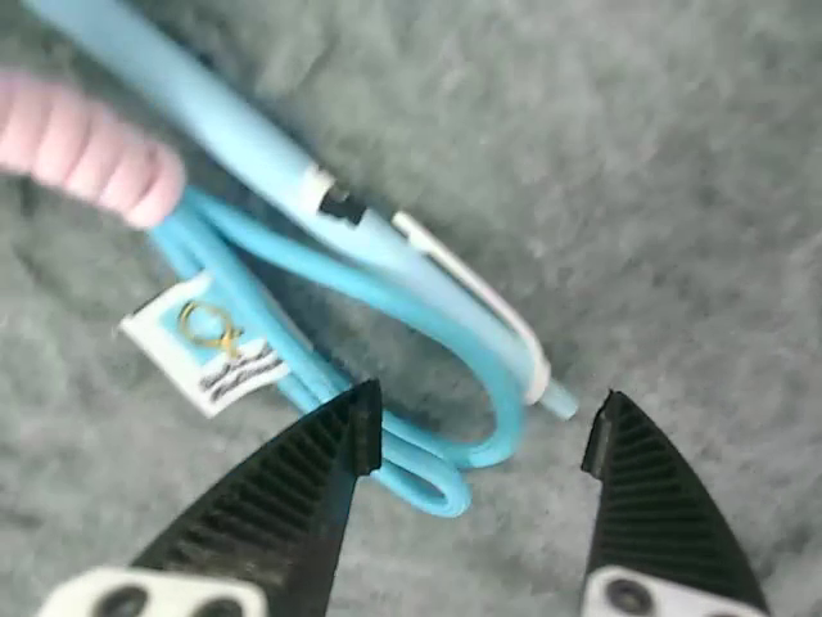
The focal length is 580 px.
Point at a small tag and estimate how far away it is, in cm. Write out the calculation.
Position in the image: (212, 356)
Endpoints: (159, 294), (246, 394)
Size in pixels = sqrt((246 - 159)^2 + (394 - 294)^2) = 133 px
Physical size: about 2.8 cm
Distance = focal length * physical size / size in pixels = 580 * 2.8 / 133 = 12.2 cm
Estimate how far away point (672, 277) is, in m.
0.127
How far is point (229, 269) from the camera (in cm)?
11.7
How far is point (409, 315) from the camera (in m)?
0.120
